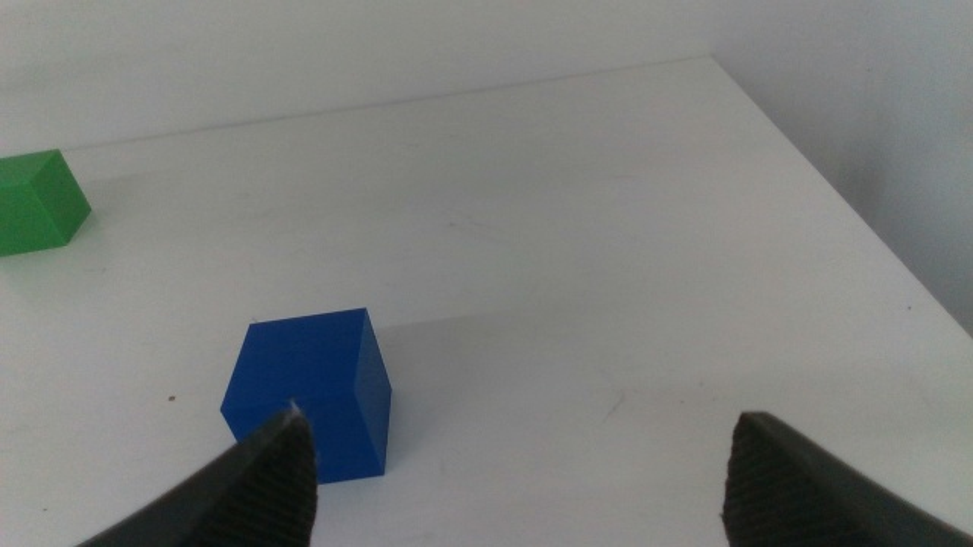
**Question:** Is the blue cube at (312, 394) beyond where the jaws end up after a 6 centimetres advance along their pointing direction? Reply YES or NO.
**Answer:** YES.

**Question:** Which way is the blue cube at (312, 394) from the fingertips, left or right, and how far? Use centimeters. Answer in a sentence.
**Answer:** The sideways correction needed to align the end effector with the blue cube at (312, 394) is 6.8 centimetres to the left.

